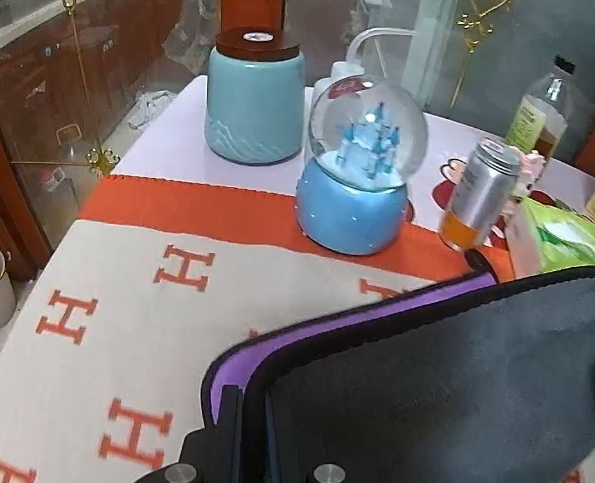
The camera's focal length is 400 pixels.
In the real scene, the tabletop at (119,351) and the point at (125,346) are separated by 6 millimetres, point to point.
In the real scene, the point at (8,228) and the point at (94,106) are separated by 557 millimetres, point to point.
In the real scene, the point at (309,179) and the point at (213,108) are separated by 150 millimetres, point to point.
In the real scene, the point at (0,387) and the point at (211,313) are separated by 184 millimetres, point to point.
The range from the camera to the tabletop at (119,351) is 267 millimetres.
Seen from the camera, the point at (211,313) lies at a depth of 301 millimetres.
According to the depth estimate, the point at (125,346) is 270 millimetres from the camera.
